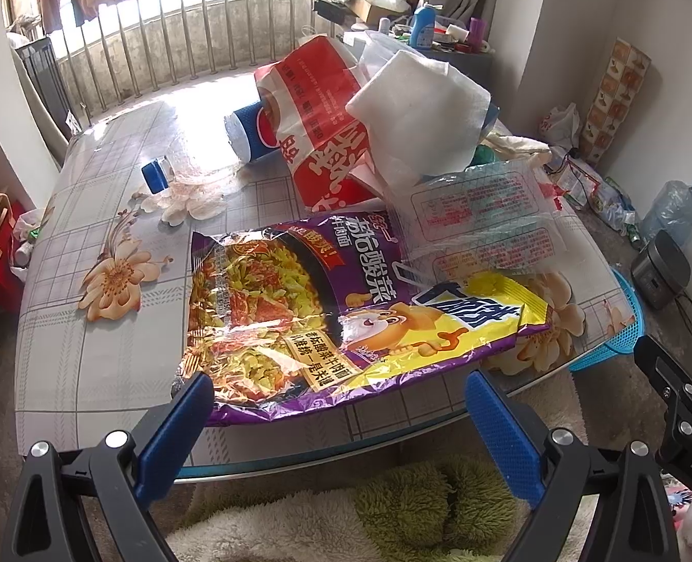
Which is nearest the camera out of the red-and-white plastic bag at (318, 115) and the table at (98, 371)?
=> the table
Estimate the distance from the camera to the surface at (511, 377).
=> about 190 mm
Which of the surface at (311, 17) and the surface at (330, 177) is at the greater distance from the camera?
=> the surface at (311, 17)
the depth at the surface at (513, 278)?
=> about 233 mm
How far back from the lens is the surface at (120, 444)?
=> about 58 mm
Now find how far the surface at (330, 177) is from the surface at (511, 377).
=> about 204 mm
